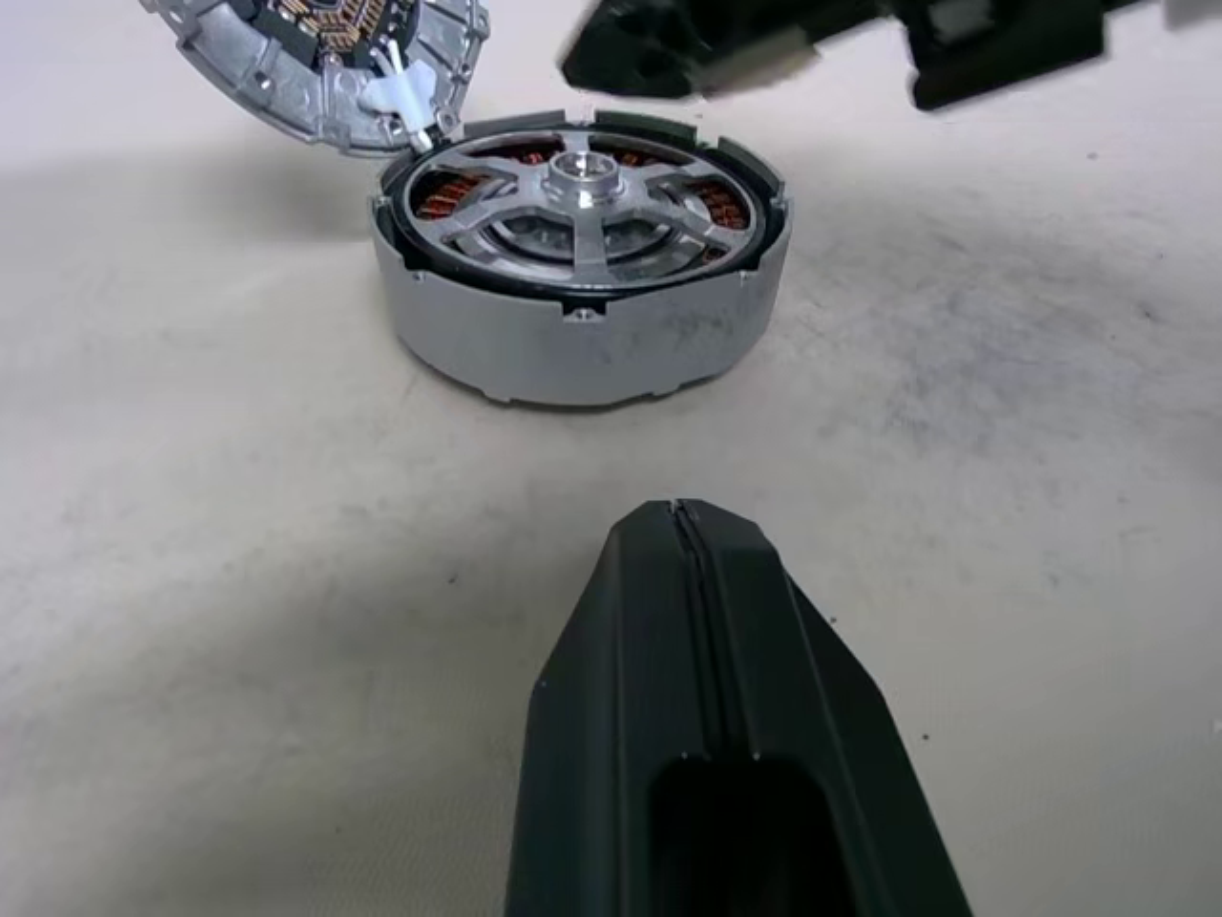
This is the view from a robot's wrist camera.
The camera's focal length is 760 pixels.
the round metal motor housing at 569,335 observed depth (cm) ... 14.4
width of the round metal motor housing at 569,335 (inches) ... 3.4
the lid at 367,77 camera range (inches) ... 7.0
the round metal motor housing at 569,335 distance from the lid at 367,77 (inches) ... 3.5
